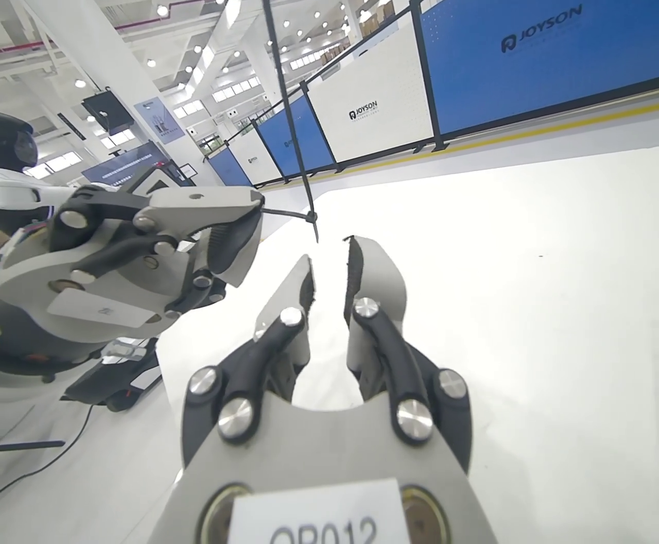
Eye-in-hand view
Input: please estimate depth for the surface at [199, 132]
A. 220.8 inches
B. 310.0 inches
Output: A.
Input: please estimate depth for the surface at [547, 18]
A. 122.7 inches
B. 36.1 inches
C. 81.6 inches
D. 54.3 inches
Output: D.
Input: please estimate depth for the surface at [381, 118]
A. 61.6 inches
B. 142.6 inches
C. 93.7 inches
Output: C.
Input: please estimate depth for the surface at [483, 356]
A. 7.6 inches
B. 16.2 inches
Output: A.
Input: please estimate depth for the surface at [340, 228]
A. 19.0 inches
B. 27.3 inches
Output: A.
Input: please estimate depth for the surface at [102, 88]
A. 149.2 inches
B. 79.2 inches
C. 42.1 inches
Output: A.
